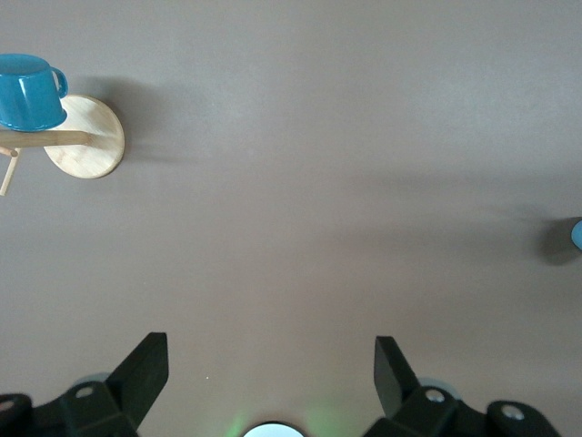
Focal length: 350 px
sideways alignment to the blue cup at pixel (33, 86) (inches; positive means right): -11.6
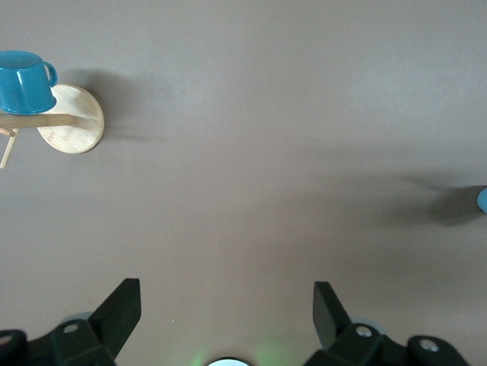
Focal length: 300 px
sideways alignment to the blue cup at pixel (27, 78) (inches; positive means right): -11.7
